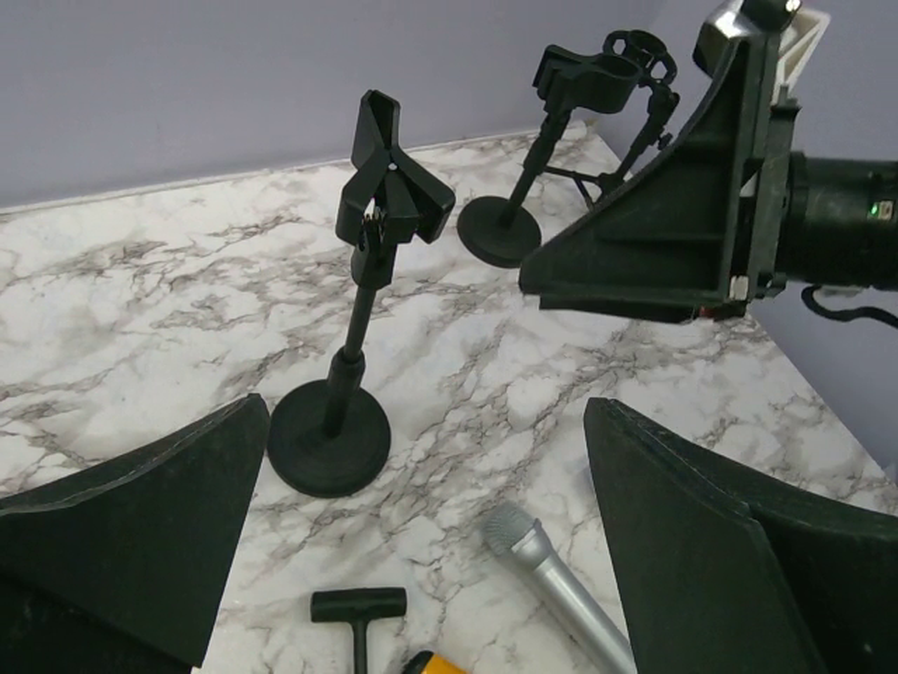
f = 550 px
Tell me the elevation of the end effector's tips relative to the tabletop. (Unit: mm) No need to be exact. 347 mm.
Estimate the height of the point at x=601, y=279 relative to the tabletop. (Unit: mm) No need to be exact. 328 mm.
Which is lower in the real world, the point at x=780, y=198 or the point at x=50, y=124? The point at x=50, y=124.
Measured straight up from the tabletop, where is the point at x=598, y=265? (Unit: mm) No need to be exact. 330 mm.
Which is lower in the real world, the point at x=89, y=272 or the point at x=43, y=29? The point at x=89, y=272.
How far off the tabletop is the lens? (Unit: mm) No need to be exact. 479 mm.
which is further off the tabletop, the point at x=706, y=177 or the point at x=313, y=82 The point at x=706, y=177.
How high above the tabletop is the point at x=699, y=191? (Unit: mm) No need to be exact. 364 mm.
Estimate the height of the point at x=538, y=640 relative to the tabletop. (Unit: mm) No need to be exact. 0 mm.
